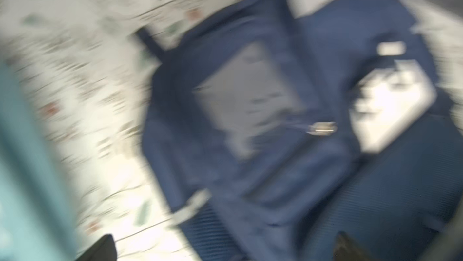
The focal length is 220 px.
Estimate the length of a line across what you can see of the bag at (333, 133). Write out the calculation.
Actual span ≈ 37.0 cm
Opposite edges: (143, 131), (462, 136)
Span in pixels = √((462 − 143)² + (136 − 131)²) = 319 px
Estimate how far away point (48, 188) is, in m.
0.20
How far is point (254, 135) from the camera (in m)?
0.21
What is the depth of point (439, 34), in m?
0.41
